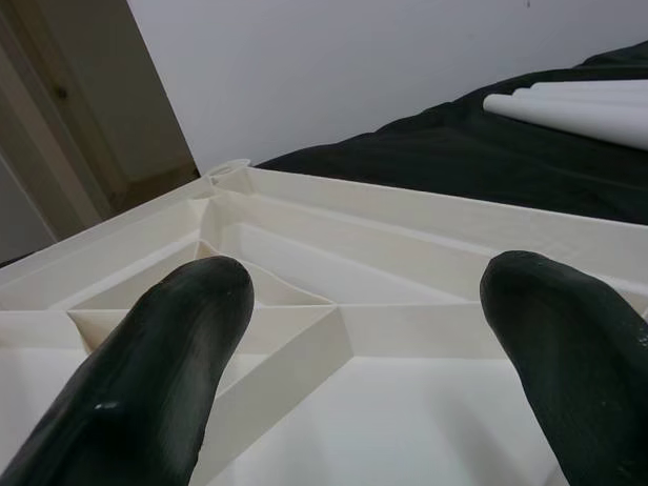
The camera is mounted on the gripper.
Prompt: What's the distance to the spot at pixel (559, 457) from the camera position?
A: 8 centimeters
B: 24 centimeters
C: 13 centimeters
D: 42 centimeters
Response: A

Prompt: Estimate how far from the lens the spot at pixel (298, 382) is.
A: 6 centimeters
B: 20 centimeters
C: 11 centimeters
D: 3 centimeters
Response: B

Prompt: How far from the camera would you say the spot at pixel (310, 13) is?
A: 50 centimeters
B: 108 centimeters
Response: A

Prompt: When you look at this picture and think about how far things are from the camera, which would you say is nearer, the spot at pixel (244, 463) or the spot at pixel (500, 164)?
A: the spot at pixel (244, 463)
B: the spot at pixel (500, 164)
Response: A

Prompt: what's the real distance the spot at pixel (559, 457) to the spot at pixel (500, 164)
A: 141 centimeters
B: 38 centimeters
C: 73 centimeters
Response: B

